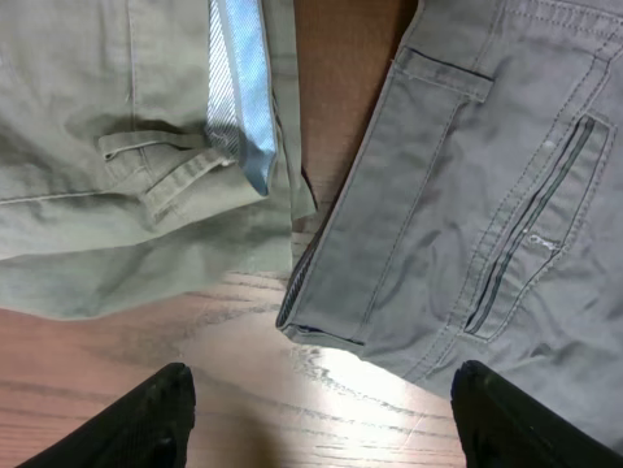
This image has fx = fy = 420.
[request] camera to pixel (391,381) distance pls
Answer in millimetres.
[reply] Along the camera's viewing axis, pixel (391,381) is 261 mm out.
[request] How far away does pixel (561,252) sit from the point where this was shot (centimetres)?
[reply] Pixel (561,252) sits 23.6 cm from the camera.
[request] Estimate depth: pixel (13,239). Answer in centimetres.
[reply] From the lens, pixel (13,239) is about 19.7 cm away.
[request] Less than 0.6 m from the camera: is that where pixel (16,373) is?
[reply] yep
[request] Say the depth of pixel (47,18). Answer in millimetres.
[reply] The distance from the camera to pixel (47,18) is 184 mm.
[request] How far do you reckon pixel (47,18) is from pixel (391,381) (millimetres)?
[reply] The distance of pixel (47,18) from pixel (391,381) is about 258 mm.
